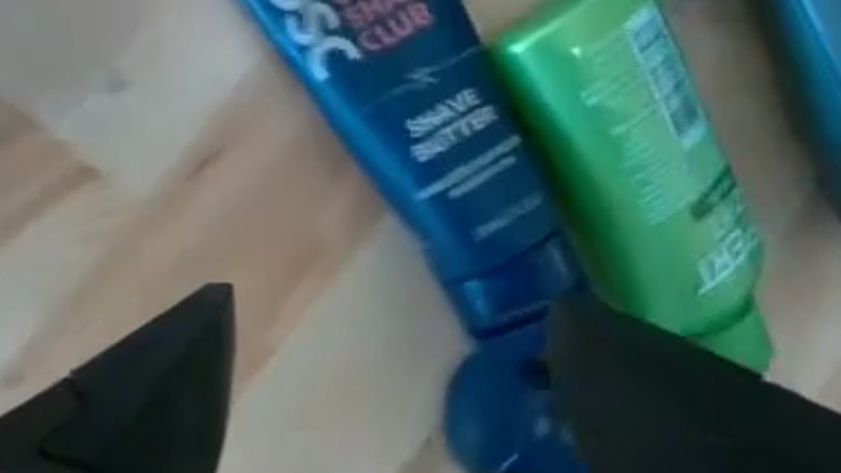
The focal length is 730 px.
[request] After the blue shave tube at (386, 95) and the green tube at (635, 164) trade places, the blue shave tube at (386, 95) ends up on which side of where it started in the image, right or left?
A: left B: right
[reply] B: right
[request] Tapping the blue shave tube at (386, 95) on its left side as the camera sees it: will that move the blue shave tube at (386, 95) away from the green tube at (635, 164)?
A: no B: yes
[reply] A: no
